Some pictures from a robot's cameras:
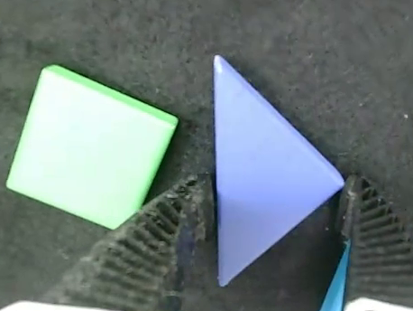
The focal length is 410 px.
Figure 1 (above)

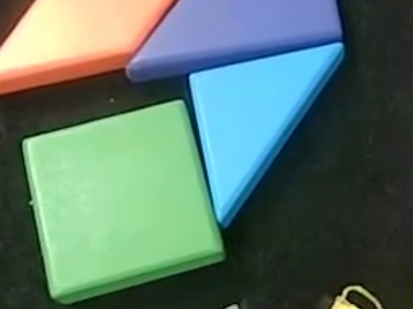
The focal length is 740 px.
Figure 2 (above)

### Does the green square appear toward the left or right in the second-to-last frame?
Left.

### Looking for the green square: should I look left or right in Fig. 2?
Left.

